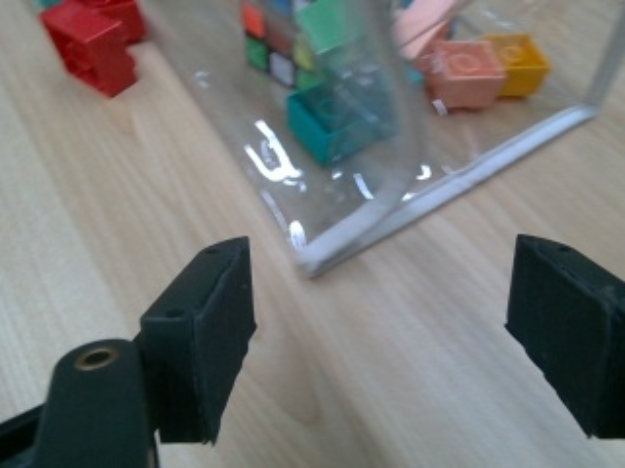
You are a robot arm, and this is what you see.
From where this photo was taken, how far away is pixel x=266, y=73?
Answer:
Roughly 9.4 in.
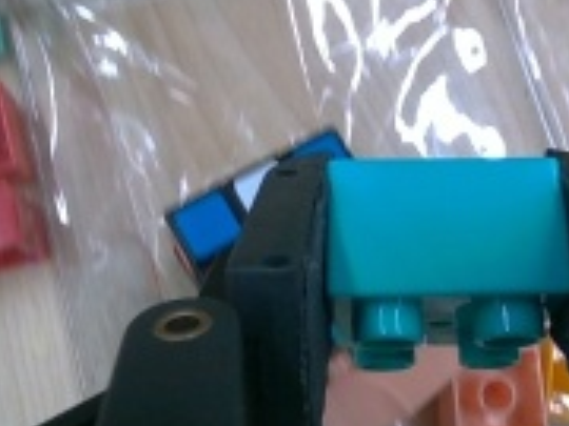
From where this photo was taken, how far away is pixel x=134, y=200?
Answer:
Roughly 10.0 in.
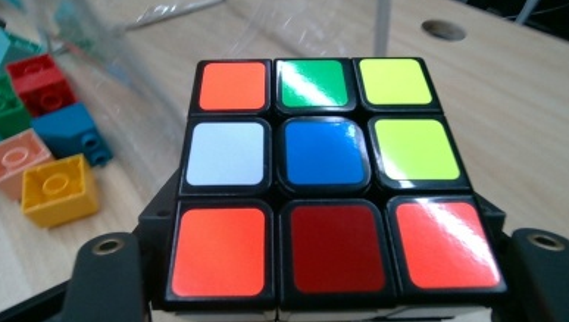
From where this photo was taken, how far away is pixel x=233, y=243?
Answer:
Roughly 2.5 in.
